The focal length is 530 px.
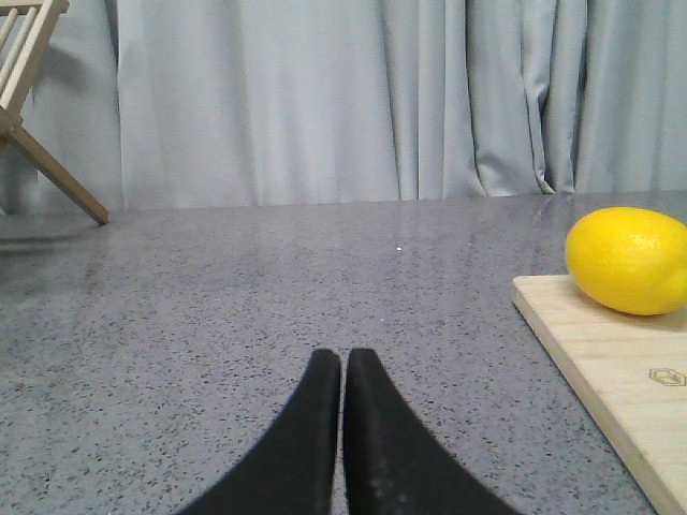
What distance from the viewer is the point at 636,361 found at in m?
0.28

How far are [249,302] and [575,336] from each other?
0.24 m

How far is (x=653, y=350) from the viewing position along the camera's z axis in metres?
0.29

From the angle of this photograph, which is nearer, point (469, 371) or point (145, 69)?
point (469, 371)

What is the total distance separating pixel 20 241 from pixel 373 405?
64.1 cm

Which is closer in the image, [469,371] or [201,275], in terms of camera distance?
[469,371]

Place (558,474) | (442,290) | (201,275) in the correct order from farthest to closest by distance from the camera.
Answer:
(201,275) → (442,290) → (558,474)

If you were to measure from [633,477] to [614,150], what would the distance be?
1.905ft

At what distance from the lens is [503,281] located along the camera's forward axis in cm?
44.0

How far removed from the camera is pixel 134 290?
17.90 inches

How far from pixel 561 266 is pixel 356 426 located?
0.42 m

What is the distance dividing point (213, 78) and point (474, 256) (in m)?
0.40

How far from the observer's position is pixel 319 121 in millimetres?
695

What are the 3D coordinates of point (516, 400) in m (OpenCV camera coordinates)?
(0.092, 0.088, 0.284)

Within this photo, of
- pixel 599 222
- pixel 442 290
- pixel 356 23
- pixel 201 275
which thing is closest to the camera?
pixel 599 222

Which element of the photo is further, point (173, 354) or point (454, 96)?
point (454, 96)

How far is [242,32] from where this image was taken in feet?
2.18

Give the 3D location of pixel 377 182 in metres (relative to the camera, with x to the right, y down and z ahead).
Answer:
(0.045, -0.072, 0.718)

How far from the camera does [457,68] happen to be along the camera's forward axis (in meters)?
0.66

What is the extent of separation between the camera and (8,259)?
552mm

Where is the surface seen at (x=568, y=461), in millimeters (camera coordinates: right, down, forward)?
(100, 101, 239)

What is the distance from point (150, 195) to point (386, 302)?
438 millimetres

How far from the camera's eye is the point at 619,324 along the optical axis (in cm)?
31.9
